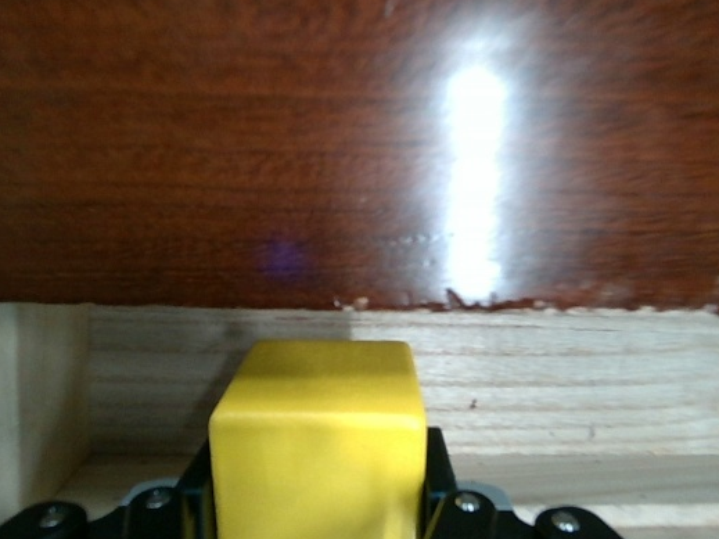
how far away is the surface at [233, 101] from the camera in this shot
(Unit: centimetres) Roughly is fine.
~12 cm
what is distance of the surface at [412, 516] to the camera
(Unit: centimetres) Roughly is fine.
~13 cm
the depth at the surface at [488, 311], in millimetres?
~130 mm
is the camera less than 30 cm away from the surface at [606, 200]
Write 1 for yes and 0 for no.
1
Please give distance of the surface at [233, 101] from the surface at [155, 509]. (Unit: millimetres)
~90 mm
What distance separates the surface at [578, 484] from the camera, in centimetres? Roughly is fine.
~22 cm
